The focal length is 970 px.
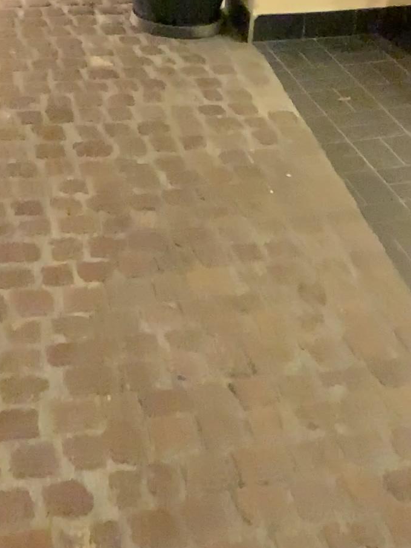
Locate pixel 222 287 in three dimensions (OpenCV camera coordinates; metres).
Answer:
(0.04, 0.03, 2.31)

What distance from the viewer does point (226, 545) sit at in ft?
5.26

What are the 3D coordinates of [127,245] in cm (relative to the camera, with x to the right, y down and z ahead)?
(-20, -7, 244)

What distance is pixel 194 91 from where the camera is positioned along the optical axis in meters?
3.34

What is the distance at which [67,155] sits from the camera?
9.34 ft

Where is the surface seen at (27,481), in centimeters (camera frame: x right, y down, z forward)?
(-32, 37, 171)

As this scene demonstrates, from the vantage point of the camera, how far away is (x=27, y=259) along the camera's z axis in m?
2.35

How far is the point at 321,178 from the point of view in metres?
2.84

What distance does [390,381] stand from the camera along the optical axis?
2025 mm

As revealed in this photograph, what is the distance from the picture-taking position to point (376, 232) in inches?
102

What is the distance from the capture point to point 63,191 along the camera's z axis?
2658 mm

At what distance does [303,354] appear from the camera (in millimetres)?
2091
